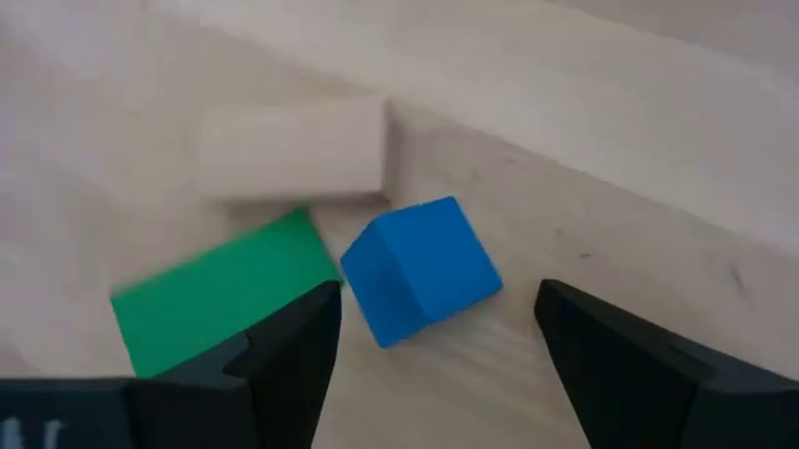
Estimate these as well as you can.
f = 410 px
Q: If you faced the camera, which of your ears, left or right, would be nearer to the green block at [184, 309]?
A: right
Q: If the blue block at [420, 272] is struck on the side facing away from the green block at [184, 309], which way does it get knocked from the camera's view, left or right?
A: left
